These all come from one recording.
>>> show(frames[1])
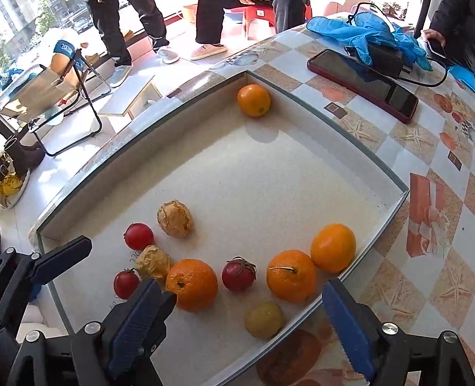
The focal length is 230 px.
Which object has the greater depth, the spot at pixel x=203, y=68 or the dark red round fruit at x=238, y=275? the spot at pixel x=203, y=68
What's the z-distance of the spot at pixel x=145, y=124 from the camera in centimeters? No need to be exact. 25 cm
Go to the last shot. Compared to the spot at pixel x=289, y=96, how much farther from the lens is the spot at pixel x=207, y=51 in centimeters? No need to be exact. 104 cm
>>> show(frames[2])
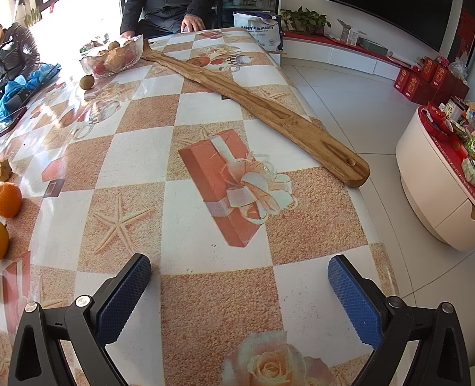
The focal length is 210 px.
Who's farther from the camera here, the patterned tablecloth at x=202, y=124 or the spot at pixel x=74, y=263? the patterned tablecloth at x=202, y=124
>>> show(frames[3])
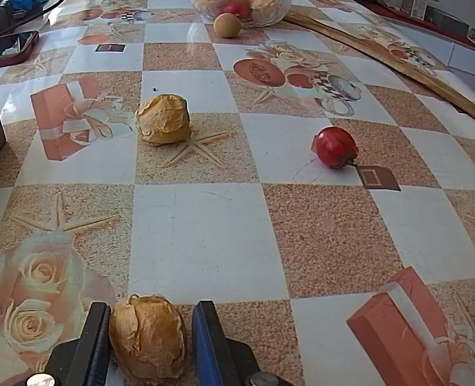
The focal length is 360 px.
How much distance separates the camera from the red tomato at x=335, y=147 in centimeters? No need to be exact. 19 cm
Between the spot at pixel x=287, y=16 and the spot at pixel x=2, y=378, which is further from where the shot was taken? the spot at pixel x=287, y=16
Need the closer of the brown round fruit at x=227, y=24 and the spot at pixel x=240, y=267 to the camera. the spot at pixel x=240, y=267
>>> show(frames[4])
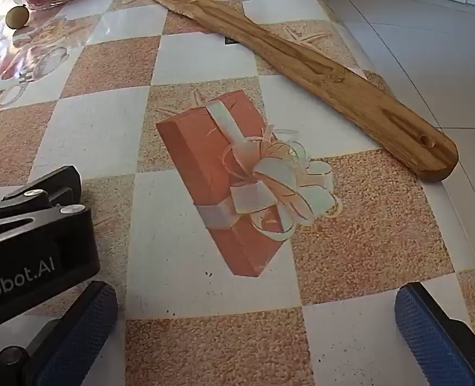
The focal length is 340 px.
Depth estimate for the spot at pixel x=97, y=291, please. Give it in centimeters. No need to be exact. 10 cm
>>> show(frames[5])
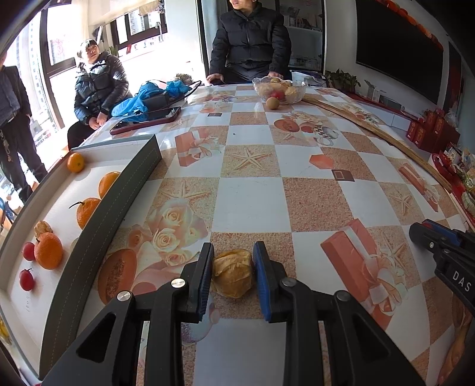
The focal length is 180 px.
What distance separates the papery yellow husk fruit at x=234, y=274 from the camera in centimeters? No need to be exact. 10 cm
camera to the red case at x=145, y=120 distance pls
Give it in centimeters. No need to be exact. 33 cm
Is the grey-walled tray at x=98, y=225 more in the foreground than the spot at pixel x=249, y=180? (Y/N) Y
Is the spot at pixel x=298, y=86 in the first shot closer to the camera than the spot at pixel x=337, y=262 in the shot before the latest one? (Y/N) N
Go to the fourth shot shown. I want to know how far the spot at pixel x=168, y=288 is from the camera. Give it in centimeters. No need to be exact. 12 cm
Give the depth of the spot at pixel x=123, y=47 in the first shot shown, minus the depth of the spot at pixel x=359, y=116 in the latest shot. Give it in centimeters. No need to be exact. 86 cm
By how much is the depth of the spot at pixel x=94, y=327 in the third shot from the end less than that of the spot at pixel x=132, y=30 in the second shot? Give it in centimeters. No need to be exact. 69 cm
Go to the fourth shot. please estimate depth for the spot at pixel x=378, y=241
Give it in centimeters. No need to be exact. 12 cm
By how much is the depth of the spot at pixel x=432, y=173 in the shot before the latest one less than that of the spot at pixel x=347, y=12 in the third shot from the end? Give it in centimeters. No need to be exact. 37 cm
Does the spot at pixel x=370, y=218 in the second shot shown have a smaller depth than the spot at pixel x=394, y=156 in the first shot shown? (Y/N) Y
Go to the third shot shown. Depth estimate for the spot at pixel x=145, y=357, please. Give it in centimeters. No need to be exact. 10 cm
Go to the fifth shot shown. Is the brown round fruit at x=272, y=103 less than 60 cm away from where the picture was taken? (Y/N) Y
